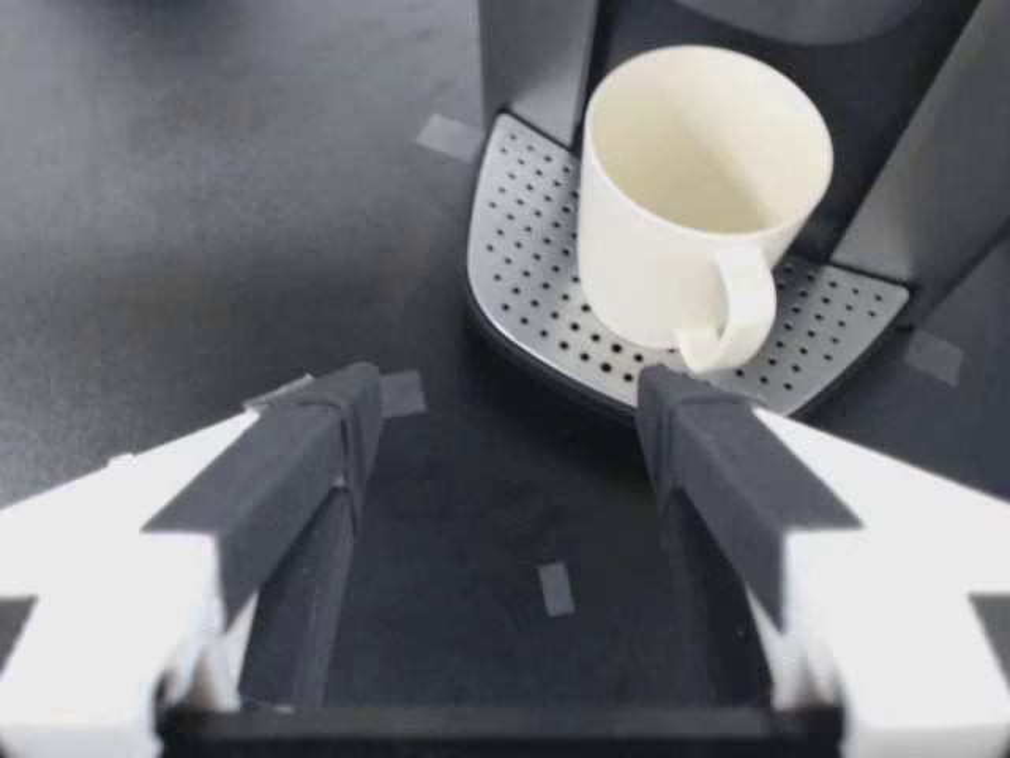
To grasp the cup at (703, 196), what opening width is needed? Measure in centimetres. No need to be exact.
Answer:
~7 centimetres
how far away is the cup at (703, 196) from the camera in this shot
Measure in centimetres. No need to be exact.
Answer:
~39 centimetres
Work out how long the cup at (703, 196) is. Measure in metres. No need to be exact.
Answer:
~0.11 metres
